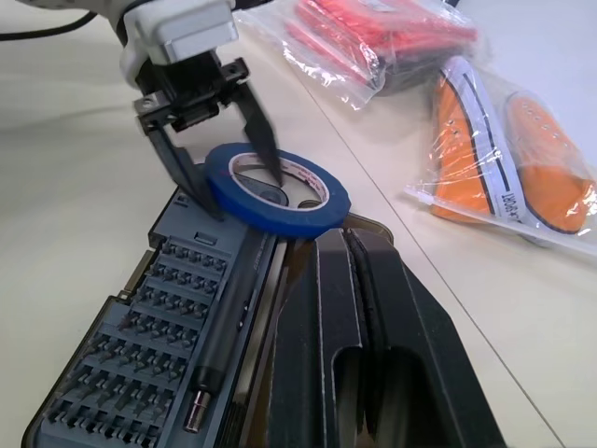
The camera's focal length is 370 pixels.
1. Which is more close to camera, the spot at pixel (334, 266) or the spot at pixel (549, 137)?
spot at pixel (334, 266)
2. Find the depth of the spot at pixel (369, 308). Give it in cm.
6.4
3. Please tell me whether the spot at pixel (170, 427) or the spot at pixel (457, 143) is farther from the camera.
spot at pixel (457, 143)
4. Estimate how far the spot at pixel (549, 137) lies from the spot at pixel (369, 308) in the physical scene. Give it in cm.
41.5
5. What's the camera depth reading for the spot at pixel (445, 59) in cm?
48.0
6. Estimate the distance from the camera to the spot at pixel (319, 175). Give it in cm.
29.9
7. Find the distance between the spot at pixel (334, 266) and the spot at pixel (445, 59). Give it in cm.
50.4
